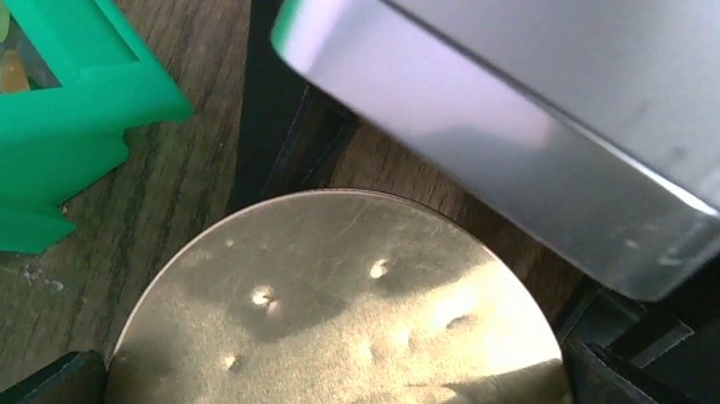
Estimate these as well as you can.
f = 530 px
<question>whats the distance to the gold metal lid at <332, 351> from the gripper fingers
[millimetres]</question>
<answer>9mm away.</answer>
